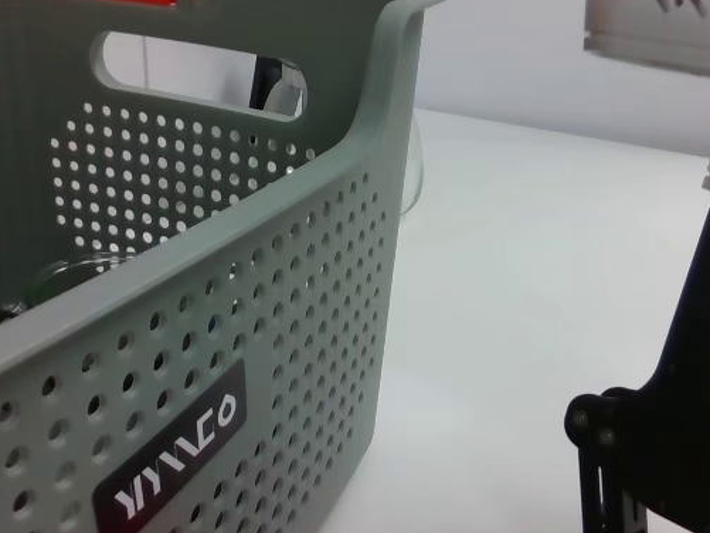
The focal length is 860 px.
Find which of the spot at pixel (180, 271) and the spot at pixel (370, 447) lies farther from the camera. The spot at pixel (370, 447).
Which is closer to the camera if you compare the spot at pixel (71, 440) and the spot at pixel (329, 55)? The spot at pixel (71, 440).
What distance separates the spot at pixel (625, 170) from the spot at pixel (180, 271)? 640mm.
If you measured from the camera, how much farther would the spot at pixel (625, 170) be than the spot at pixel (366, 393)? 417mm.
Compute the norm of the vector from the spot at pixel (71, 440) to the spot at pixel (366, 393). 177mm.
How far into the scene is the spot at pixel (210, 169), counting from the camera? 398mm.
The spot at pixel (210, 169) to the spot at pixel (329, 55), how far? 83mm.
